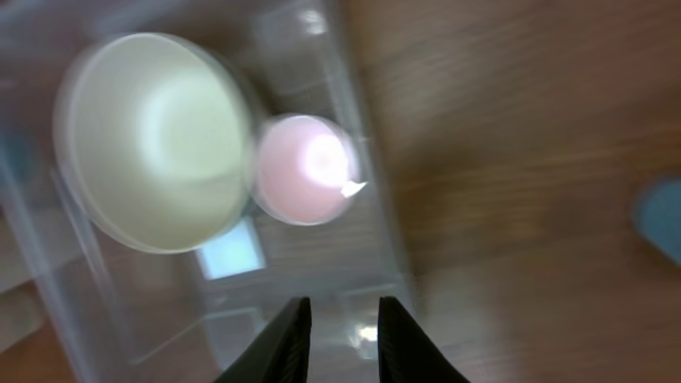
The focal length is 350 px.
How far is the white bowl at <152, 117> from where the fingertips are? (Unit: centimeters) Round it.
31cm
